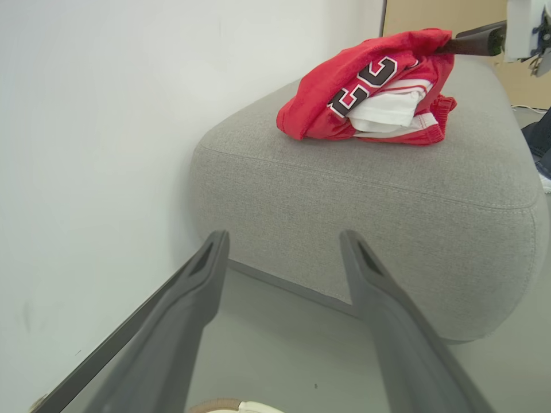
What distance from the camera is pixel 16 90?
12.04 inches

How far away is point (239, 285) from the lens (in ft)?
2.109

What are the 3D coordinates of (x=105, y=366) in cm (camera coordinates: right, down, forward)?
(-30.3, 28.6, 50.9)

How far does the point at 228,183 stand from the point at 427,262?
306 mm

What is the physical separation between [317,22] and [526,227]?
81.9 cm

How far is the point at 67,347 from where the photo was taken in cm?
45.0

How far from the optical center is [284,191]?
1.329ft

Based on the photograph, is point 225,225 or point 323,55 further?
point 323,55

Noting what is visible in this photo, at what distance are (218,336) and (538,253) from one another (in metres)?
0.519

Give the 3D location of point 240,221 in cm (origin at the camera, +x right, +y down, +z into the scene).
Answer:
(-5.8, 2.4, 47.4)

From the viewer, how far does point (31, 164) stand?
1.118 ft

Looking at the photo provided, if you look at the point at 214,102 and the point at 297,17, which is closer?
the point at 214,102

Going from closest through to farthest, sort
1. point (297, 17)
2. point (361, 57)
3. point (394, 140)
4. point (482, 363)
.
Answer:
1. point (361, 57)
2. point (394, 140)
3. point (482, 363)
4. point (297, 17)

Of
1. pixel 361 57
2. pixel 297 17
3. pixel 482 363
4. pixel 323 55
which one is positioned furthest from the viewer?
pixel 323 55

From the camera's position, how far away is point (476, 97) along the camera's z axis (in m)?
0.515

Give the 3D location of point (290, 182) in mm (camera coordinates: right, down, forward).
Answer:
(21, -34, 399)

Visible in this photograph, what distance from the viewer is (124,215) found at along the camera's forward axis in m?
0.475

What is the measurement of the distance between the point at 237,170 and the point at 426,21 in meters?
1.819

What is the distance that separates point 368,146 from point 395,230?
0.119 m

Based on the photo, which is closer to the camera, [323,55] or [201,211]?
[201,211]

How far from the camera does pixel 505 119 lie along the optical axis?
446mm

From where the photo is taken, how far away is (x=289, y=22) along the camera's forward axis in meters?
0.704
